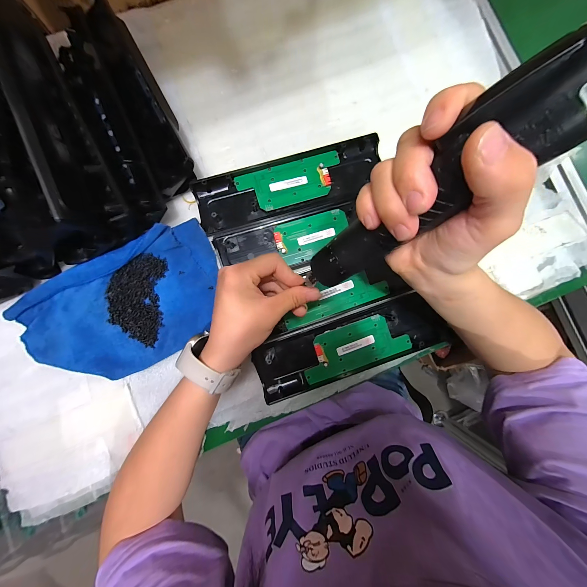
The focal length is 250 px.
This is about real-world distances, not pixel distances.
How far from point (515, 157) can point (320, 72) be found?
0.355 metres

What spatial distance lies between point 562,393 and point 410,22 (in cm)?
49.6

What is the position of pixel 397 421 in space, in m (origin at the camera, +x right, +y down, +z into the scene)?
(0.123, 0.151, 0.294)

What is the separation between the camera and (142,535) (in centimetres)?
23.8

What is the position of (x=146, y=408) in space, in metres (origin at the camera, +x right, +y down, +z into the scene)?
(-0.184, 0.143, 0.311)

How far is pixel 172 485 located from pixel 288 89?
50.4 cm

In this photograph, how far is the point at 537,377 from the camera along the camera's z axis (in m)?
0.244

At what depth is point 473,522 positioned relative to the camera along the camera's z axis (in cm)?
18.2

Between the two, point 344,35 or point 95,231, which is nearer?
point 95,231

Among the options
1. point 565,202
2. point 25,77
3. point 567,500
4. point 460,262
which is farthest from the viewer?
point 565,202

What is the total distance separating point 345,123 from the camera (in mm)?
334

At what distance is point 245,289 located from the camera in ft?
0.702

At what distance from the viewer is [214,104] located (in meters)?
0.342

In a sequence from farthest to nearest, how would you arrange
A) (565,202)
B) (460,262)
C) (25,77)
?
(565,202) > (25,77) > (460,262)

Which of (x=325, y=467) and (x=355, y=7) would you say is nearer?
(x=325, y=467)

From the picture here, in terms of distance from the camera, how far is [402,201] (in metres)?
0.140

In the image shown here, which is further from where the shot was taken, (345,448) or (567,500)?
(345,448)

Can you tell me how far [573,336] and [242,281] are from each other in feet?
1.787

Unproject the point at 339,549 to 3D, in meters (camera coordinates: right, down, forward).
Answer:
(0.037, 0.206, 0.201)

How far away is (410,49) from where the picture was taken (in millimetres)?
351

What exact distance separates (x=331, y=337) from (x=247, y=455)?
12.06 inches

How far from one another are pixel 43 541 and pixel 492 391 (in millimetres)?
779

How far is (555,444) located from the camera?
0.203m
